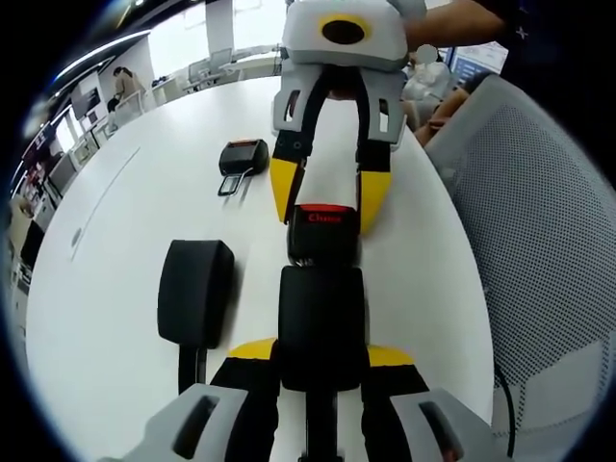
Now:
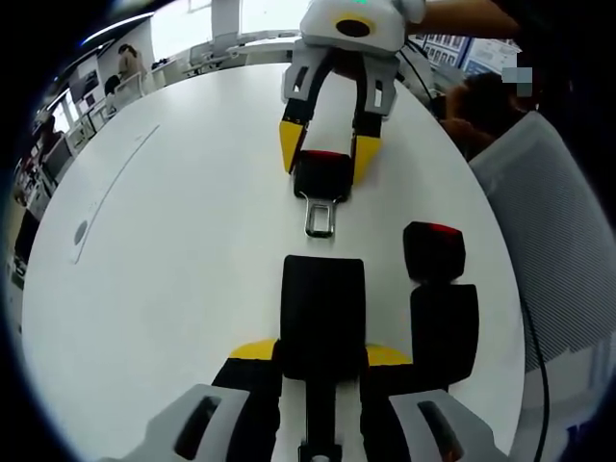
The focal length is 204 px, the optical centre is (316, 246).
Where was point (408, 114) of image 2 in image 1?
hidden
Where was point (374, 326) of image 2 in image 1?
[250, 309]
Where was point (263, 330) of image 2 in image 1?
hidden
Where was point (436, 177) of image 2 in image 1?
hidden
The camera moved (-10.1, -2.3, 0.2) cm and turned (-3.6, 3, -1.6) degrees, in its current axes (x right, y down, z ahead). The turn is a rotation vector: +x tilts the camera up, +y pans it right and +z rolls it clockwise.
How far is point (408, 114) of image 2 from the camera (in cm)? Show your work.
Match in image 1: hidden, so can't triangulate
Depth ≈ 30.8 cm
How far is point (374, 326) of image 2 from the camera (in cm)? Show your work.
Match in image 1: (250, 309)
Lens distortion: too large to triangulate
Depth ≈ 13.9 cm
